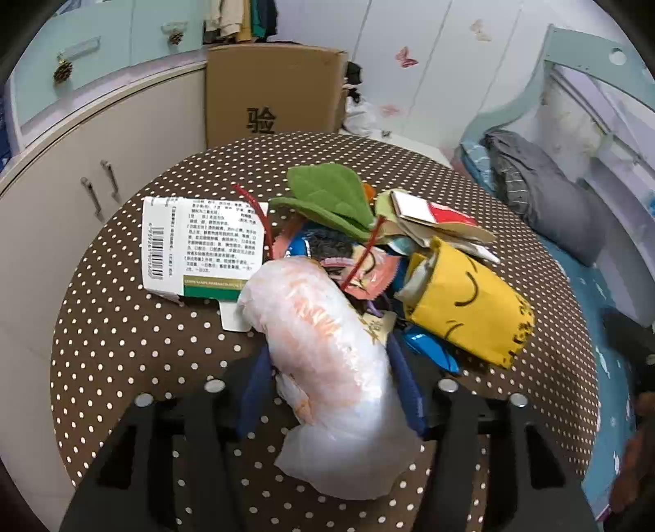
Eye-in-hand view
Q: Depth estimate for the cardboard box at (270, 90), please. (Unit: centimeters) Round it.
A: Close to 63 centimeters.
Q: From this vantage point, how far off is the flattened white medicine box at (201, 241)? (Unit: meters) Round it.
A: Roughly 0.12 meters from the viewpoint.
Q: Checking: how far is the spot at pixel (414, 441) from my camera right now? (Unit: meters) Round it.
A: Approximately 0.08 meters.
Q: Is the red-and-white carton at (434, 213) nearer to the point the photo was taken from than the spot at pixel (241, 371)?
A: No.
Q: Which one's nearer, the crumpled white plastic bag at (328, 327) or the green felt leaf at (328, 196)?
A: The crumpled white plastic bag sits closer.
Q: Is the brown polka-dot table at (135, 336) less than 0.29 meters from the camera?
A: Yes.
